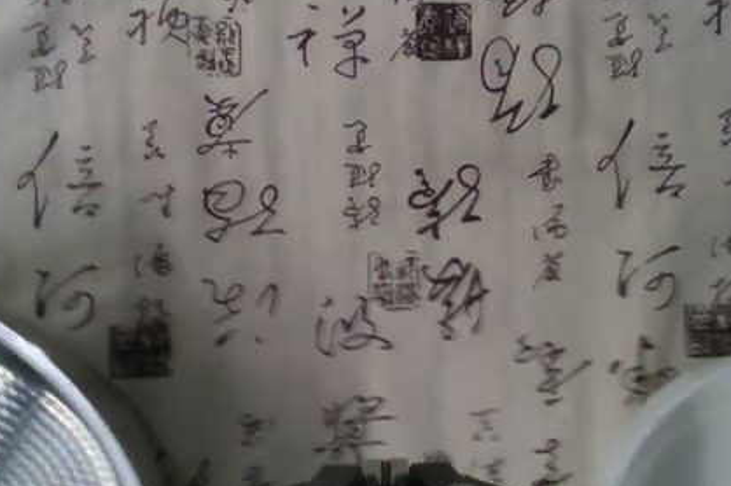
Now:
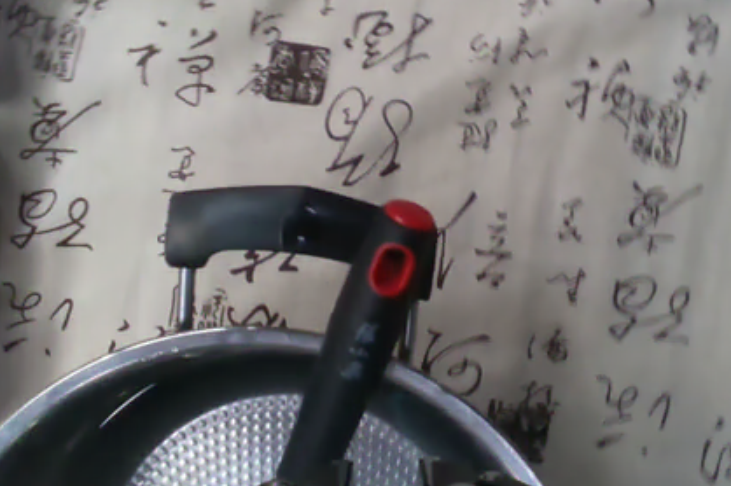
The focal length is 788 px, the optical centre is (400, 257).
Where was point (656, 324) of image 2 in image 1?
[251, 221]
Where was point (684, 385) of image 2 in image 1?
[287, 272]
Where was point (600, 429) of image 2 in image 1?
[215, 329]
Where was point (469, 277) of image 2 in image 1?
[65, 212]
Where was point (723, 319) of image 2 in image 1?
[311, 205]
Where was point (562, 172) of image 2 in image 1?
[135, 97]
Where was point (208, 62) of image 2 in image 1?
out of view
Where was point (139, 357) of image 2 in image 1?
out of view
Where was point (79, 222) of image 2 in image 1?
out of view
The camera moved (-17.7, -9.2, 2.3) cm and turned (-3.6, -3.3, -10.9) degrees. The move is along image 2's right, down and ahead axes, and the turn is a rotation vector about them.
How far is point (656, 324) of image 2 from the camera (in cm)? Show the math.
Same point in image 1: (251, 221)
Lens distortion: small
Corrected for the turn = (251, 221) rotated by (3.6, 3.3, 10.9) degrees = (311, 149)
Shift in x = 311 - 656 = -345 px
Pixels from centre = 311 - 400 = -89 px
Depth = (focal length * move right - pixels from centre * move ahead) / shift = (788 * (-17.7) - (-89) * 2.3) / (-345) = (-13947.6 - (-204.7)) / (-345) = -13742.9 / (-345) = 39.8 cm
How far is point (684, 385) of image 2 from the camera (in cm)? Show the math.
Same point in image 1: (287, 272)
Lens distortion: small
Corrected for the turn = (287, 272) rotated by (3.6, 3.3, 10.9) degrees = (336, 206)
Shift in x = 336 - 684 = -348 px
Pixels from centre = 336 - 400 = -64 px
Depth = (focal length * move right - pixels from centre * move ahead) / shift = (788 * (-17.7) - (-64) * 2.3) / (-348) = (-13947.6 - (-147.2)) / (-348) = -13800.4 / (-348) = 39.7 cm
